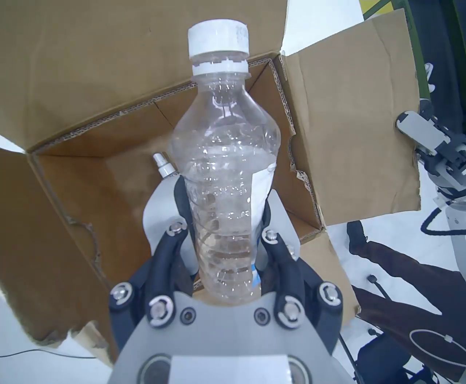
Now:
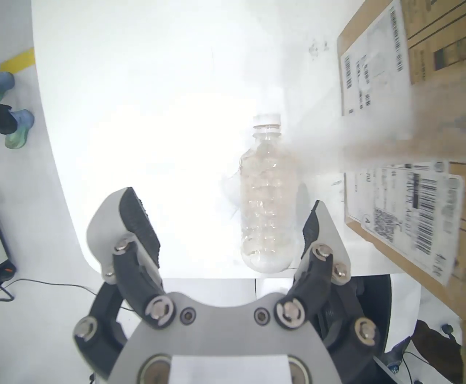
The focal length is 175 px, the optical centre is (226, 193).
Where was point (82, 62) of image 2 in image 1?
out of view
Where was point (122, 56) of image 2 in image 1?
out of view
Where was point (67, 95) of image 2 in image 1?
out of view
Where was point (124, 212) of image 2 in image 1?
moved
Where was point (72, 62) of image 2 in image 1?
out of view
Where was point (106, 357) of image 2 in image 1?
on the gripper
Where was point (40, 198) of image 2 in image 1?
out of view
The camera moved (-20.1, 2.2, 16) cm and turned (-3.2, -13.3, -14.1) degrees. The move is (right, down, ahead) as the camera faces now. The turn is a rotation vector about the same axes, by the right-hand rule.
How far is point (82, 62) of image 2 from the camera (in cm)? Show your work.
In image 1: out of view, so can't triangulate
Estimated depth ≈ 22.8 cm
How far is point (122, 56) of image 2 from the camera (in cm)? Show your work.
In image 1: out of view, so can't triangulate
Estimated depth ≈ 22.1 cm
